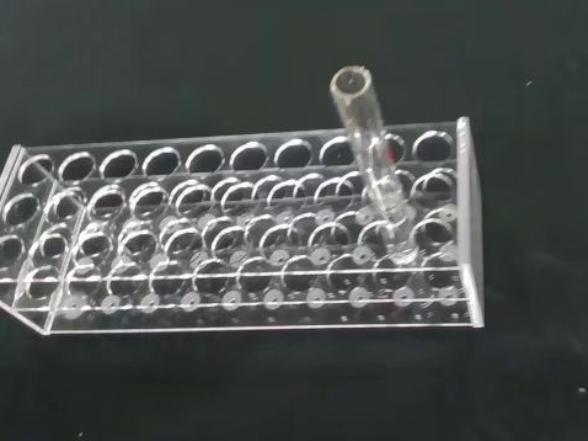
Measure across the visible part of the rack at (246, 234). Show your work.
Actual span ≈ 10.5 cm
Opposite edges: (236, 135), (238, 329)
Span in pixels = √((238 - 236)² + (329 - 135)²) = 194 px
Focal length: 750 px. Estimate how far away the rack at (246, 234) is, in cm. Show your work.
Distance = focal length · actual span / span in pixels = 750 · 10.5 / 194 = 40.6 cm
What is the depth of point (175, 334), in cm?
40.7
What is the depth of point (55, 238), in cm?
39.9
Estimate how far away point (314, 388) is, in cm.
37.7
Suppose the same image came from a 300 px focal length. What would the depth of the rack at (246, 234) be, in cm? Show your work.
Distance = focal length · actual span / span in pixels = 300 · 10.5 / 194 = 16.2 cm
